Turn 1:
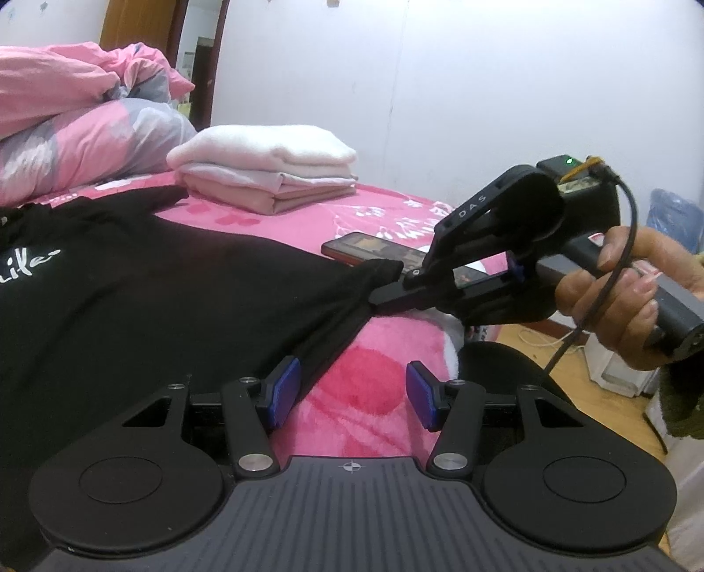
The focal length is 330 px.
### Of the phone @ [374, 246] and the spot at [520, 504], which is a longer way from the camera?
The phone @ [374, 246].

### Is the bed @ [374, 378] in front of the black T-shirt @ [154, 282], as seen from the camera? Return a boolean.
True

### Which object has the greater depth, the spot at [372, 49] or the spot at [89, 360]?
The spot at [372, 49].

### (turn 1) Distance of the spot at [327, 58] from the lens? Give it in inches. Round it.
Approximately 50 in.

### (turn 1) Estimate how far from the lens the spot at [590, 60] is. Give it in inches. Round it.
Approximately 30 in.

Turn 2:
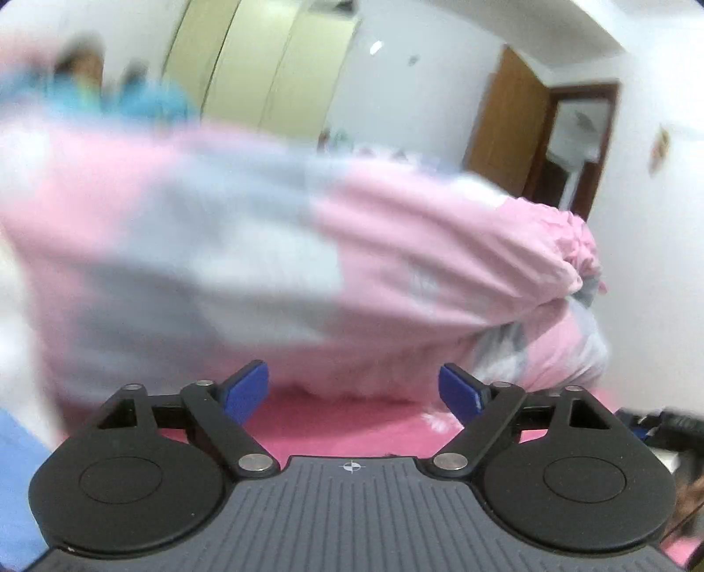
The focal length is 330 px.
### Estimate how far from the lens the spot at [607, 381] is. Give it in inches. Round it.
Approximately 50 in.

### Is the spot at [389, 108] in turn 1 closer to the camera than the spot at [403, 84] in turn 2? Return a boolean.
True

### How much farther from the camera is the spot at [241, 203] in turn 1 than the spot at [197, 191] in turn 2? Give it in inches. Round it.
8 in.

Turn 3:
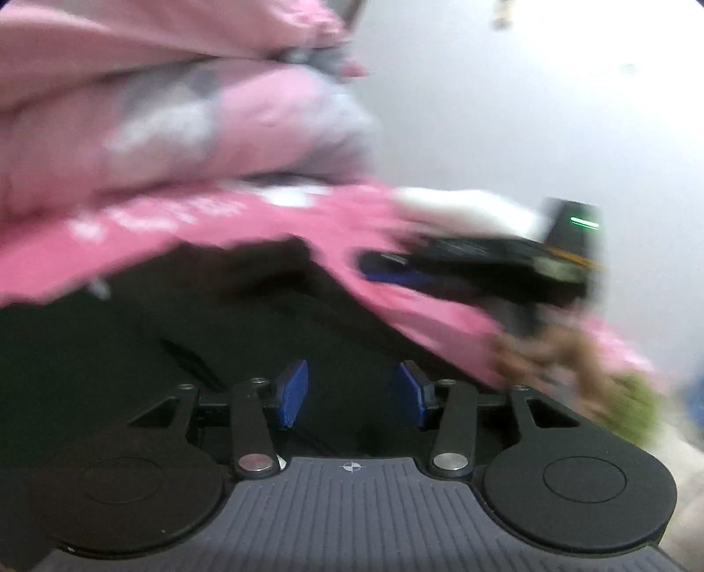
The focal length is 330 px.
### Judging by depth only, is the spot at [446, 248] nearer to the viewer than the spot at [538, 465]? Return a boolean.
False

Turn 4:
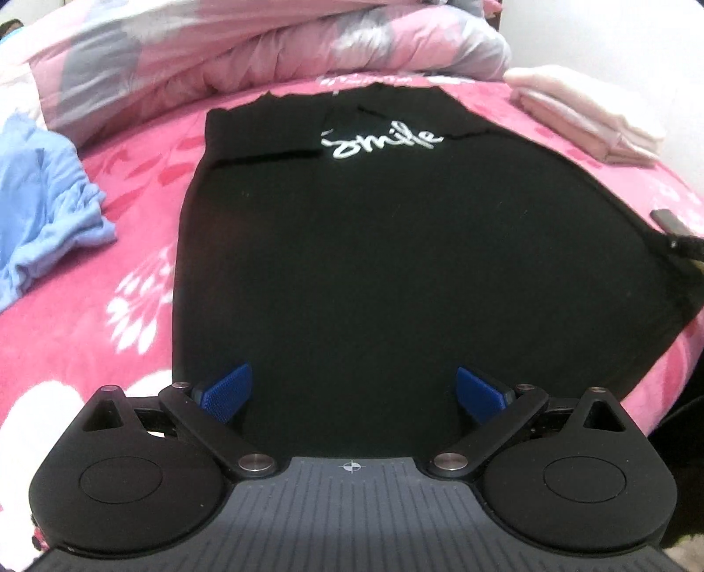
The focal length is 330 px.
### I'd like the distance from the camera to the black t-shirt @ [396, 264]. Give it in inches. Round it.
Approximately 8 in.

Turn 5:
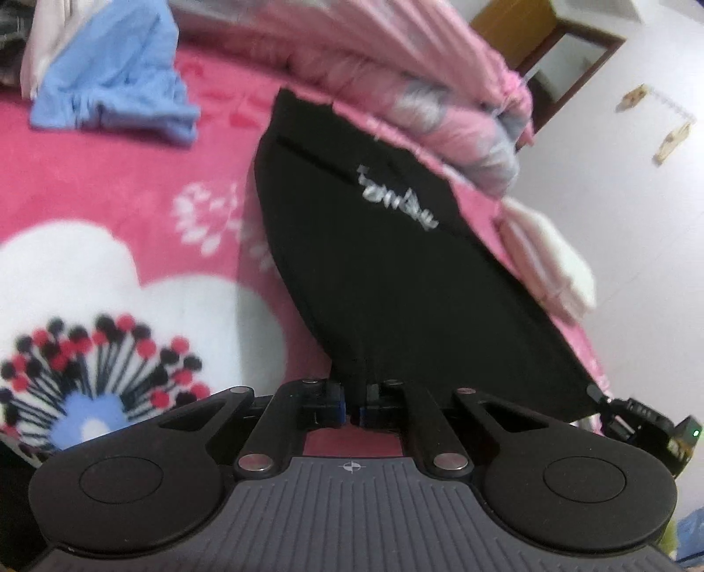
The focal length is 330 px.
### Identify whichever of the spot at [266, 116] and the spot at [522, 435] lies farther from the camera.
The spot at [266, 116].

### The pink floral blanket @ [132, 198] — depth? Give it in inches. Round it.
Approximately 7 in.

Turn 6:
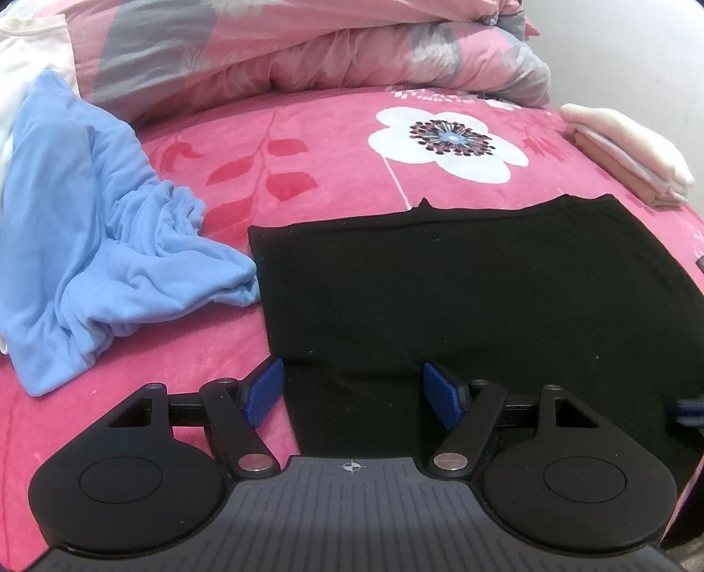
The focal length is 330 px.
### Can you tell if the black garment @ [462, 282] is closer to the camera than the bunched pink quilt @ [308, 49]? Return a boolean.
True

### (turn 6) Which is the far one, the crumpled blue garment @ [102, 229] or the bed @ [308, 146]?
The bed.

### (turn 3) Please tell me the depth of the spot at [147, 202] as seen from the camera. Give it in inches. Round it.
Approximately 12 in.

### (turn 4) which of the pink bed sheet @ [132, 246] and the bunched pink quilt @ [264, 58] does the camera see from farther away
The bunched pink quilt.

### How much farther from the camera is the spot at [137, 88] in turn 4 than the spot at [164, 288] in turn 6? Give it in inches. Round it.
9 in.

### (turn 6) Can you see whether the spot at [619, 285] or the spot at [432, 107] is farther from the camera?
The spot at [432, 107].

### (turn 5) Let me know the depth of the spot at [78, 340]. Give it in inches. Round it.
Approximately 5 in.

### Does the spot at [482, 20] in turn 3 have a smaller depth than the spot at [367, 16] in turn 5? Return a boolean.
False

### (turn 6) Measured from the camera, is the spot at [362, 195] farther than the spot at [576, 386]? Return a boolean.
True

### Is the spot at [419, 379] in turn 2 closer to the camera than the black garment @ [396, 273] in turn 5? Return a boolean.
False

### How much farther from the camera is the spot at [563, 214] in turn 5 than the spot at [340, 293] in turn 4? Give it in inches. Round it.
53 in.

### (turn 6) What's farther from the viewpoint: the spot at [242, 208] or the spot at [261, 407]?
The spot at [242, 208].

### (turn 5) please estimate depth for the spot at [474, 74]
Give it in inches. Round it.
Approximately 25 in.

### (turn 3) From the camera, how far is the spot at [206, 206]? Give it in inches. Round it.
Approximately 14 in.

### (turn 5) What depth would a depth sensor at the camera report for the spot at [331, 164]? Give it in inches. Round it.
Approximately 16 in.

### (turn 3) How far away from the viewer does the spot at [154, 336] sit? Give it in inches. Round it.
Approximately 7 in.

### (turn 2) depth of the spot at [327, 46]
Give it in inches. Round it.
Approximately 59 in.

